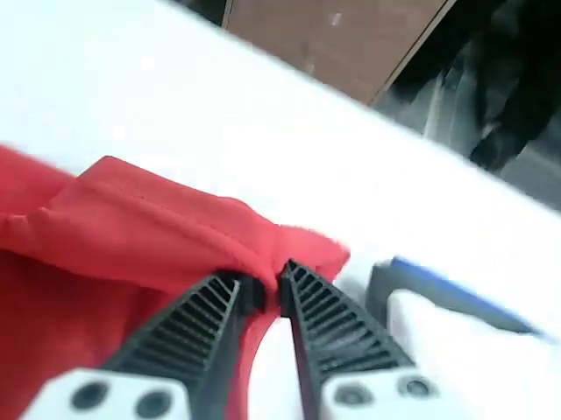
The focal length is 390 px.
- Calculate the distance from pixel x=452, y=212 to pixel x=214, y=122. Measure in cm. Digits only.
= 19.3
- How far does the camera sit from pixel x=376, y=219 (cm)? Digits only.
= 28.3
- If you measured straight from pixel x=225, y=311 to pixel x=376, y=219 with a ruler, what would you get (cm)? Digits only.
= 19.6
